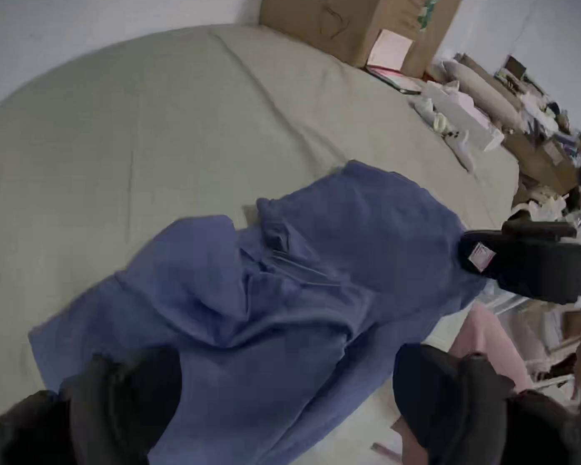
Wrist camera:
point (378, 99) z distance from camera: 481mm.
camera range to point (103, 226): 188mm.
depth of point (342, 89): 457mm.
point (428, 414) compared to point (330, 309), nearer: Point (428, 414).
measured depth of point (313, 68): 502mm.
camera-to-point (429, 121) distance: 494mm.
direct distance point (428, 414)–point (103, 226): 277mm.
